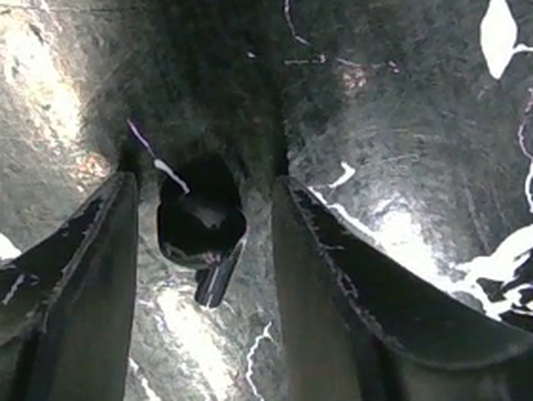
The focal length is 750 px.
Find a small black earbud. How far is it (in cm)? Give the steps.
Location: (202, 223)
Edges: (156, 230), (245, 230)
Apparent size = 245 − 156 = 89 px
Actual size ≈ 1.9 cm
Distance from the camera = focal length × actual size ÷ apparent size = 750 × 1.9 ÷ 89 = 16.0 cm
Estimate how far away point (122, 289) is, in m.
0.127
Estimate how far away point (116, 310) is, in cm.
11.9
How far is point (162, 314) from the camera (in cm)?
16.9
